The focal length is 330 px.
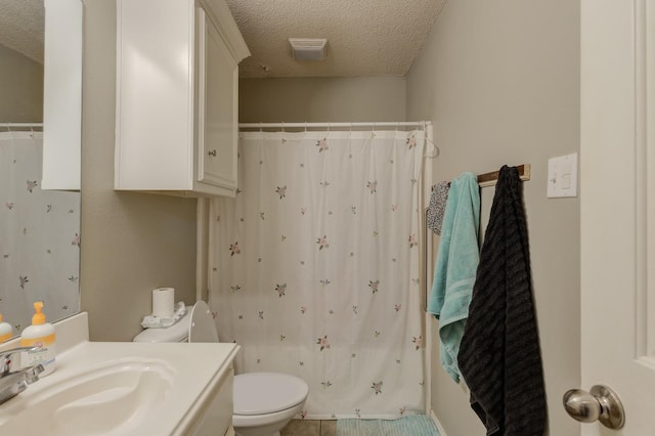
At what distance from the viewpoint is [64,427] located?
79cm

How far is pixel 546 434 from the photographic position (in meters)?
0.94

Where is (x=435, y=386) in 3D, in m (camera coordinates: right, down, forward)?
(0.64, 0.99, 1.92)

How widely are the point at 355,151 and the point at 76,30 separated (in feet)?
4.55

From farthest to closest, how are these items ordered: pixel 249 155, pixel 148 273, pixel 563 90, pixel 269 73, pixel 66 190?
1. pixel 269 73
2. pixel 249 155
3. pixel 148 273
4. pixel 66 190
5. pixel 563 90

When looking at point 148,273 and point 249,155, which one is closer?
point 148,273

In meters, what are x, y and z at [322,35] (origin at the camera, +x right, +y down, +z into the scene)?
(-0.03, -1.14, 2.03)

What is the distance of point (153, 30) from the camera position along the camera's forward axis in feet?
4.17

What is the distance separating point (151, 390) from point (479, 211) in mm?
1265

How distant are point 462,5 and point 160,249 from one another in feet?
6.05

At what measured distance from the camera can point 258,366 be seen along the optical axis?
2.07m

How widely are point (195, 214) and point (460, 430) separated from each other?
1853mm

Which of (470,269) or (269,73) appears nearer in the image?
(470,269)

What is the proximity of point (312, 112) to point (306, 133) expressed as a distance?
71cm

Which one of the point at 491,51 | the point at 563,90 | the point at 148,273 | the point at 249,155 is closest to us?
the point at 563,90

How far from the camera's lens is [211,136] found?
1.44 m

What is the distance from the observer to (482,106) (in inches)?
51.3

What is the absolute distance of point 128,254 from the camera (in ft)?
4.48

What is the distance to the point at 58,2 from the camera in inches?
40.6

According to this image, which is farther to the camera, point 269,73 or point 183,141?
point 269,73

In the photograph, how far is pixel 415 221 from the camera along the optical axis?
6.50 ft

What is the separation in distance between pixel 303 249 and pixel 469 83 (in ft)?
4.13

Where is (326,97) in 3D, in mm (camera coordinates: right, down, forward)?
(-4, -972, 2645)
